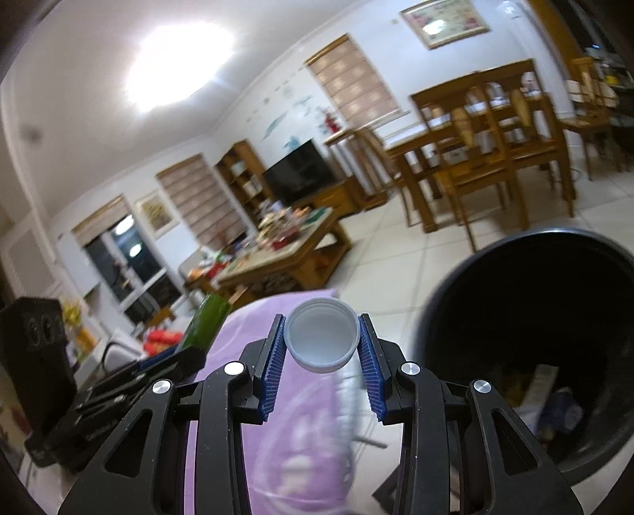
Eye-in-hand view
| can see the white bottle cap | YES |
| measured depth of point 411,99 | 3.1 feet |
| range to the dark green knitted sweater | no dark green knitted sweater visible |
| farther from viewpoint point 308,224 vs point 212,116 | point 212,116 |
